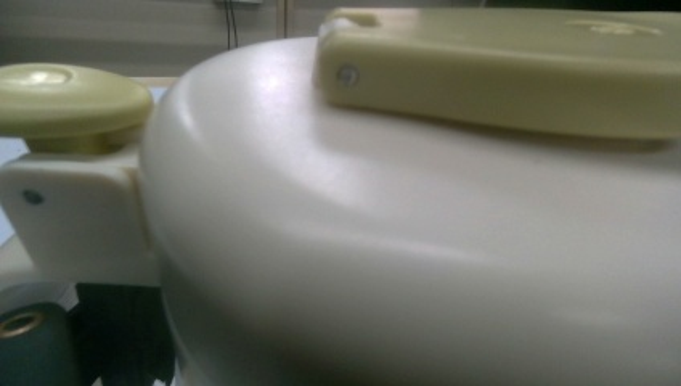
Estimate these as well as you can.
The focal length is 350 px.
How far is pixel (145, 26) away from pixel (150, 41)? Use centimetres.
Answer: Just about 4.7cm.
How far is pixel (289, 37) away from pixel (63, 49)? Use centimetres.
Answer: Just about 76.1cm.
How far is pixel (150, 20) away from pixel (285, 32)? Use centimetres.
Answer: Just about 46.7cm.
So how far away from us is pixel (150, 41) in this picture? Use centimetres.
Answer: Depth: 119.6cm.
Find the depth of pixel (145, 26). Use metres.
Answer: Close to 1.167m.
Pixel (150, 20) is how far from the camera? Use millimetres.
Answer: About 1162mm from the camera.
